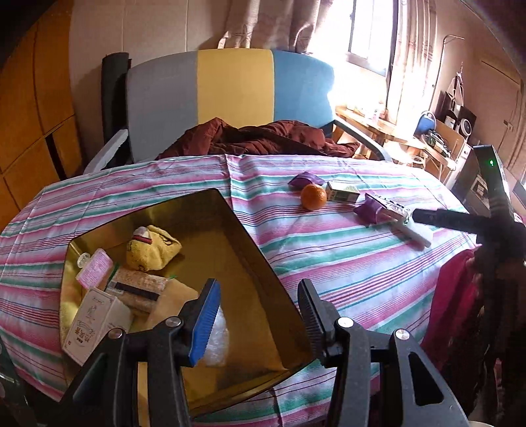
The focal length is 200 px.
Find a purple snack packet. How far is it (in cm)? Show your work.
Pixel: (305, 178)
Endpoints: (288, 183), (319, 177)
Span in pixels = √((319 − 288)² + (183 − 177)²) = 32 px
Real span ≈ 6.7 cm
Depth = focal length × real span / span in pixels = 200 × 6.7 / 32 = 41.9 cm
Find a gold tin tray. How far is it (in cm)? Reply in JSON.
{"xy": [269, 347], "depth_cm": 20.4}
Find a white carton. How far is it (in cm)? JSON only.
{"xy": [101, 312], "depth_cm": 15.7}
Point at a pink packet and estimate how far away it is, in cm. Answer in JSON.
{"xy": [99, 264], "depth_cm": 22.4}
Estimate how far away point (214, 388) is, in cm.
16.6
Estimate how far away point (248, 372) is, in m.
0.182
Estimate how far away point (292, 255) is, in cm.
29.3
